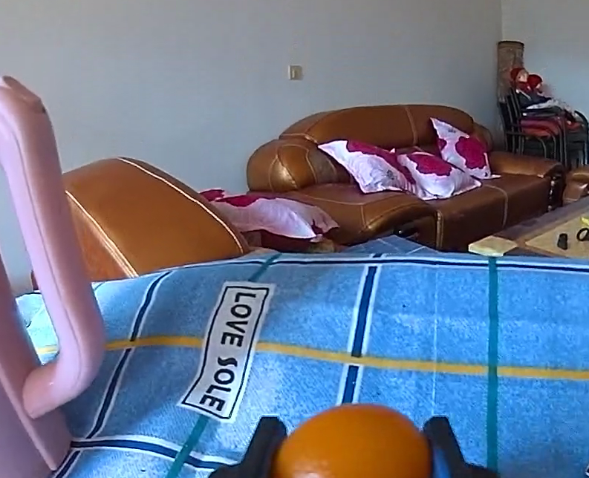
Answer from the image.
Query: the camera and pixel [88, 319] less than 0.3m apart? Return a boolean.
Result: true
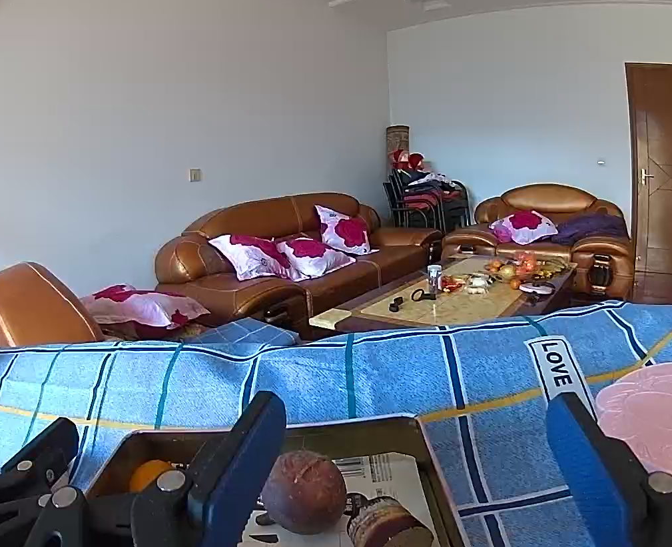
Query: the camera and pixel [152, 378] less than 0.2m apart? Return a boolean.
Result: false
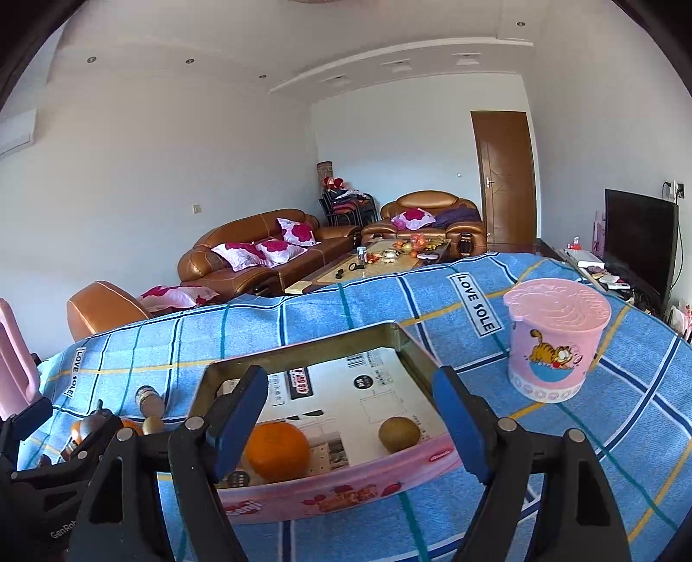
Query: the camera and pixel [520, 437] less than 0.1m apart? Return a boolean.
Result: true
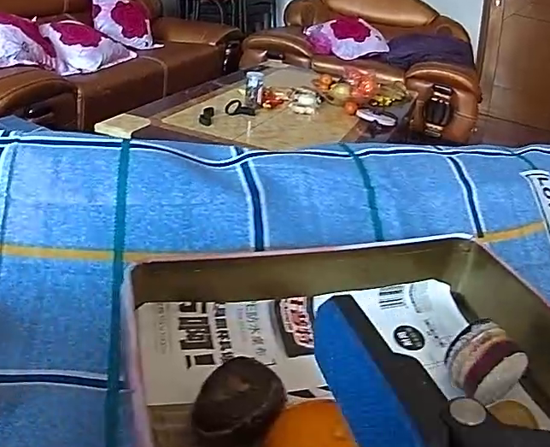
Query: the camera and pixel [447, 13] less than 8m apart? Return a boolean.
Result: true
